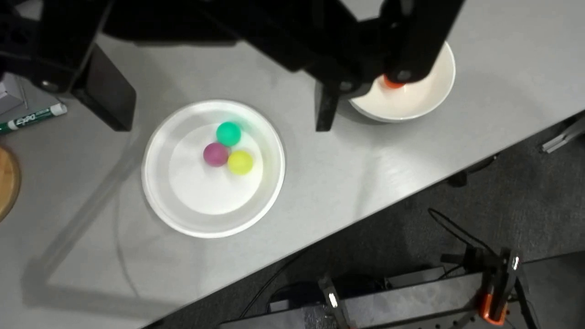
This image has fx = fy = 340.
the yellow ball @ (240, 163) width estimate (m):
0.038
